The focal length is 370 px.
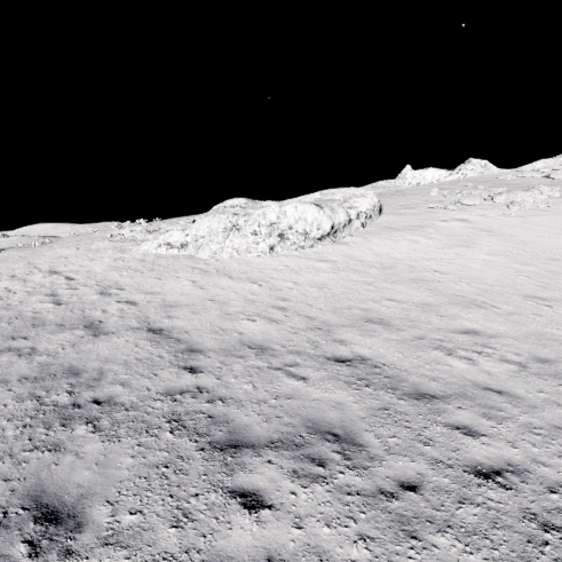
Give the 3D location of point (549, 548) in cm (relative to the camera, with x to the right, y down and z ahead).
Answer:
(327, 326, 423)

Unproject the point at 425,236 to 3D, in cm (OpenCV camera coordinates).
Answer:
(825, -252, 2069)

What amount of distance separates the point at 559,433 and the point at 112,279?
1701cm

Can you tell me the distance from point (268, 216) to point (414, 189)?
63.8ft

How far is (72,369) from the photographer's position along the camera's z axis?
341 inches

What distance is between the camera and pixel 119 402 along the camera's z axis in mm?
7239

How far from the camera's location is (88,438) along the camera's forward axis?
6.10 meters

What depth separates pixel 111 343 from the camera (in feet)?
33.5

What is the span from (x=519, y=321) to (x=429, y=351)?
4.18 metres

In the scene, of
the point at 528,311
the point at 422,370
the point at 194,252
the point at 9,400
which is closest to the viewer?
the point at 9,400

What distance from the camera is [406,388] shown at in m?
7.88

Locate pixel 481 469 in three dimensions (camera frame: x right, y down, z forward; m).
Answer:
(3.11, 2.93, 5.48)

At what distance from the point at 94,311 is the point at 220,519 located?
10.5m

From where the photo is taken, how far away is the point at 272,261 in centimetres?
1879

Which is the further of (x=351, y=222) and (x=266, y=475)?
(x=351, y=222)

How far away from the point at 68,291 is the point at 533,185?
31010 mm

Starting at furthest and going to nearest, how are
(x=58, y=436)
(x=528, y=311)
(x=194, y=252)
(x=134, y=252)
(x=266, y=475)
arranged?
1. (x=134, y=252)
2. (x=194, y=252)
3. (x=528, y=311)
4. (x=58, y=436)
5. (x=266, y=475)

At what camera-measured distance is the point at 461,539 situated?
4.32m

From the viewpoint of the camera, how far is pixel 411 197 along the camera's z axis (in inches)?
1141

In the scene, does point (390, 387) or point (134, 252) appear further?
point (134, 252)

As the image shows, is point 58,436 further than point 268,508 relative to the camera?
Yes

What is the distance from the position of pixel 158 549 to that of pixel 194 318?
8.33m

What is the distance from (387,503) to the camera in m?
4.84
